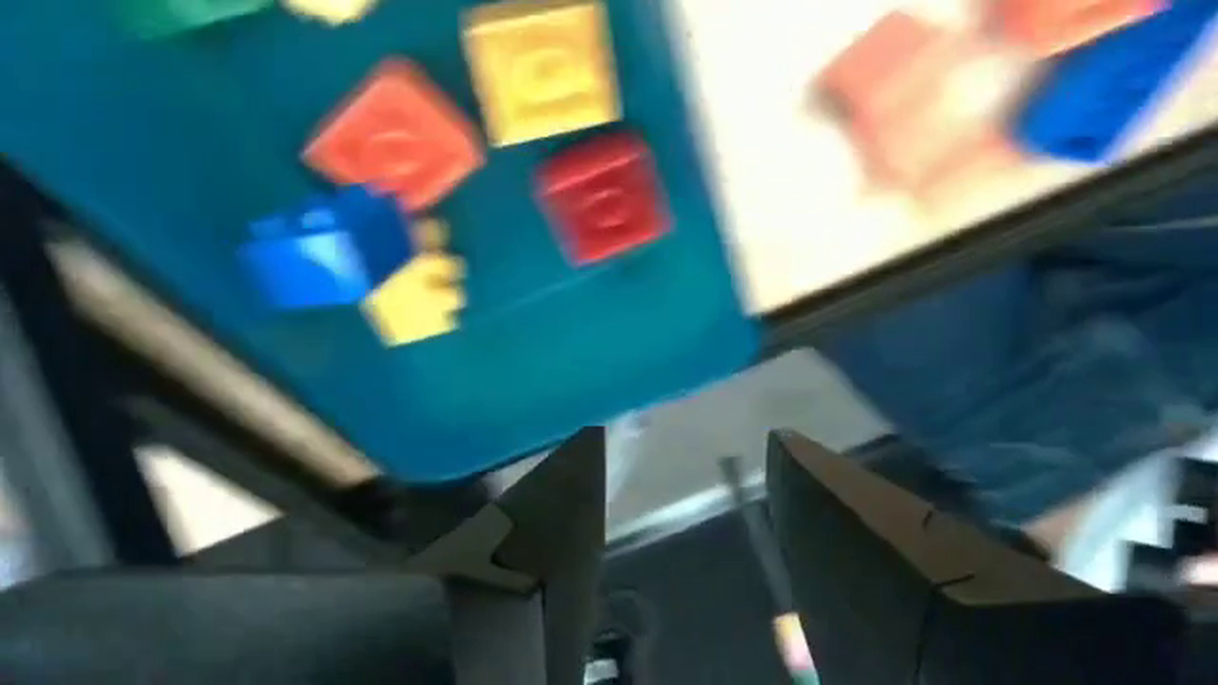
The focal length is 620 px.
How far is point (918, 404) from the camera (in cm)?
59.1
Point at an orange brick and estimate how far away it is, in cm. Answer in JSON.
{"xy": [394, 141], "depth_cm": 16.8}
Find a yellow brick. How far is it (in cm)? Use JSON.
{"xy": [415, 301], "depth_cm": 19.7}
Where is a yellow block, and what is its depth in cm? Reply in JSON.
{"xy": [539, 50], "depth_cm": 15.8}
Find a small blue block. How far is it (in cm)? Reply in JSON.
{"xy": [307, 267], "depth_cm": 16.4}
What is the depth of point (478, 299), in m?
0.241
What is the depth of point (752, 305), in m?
0.279
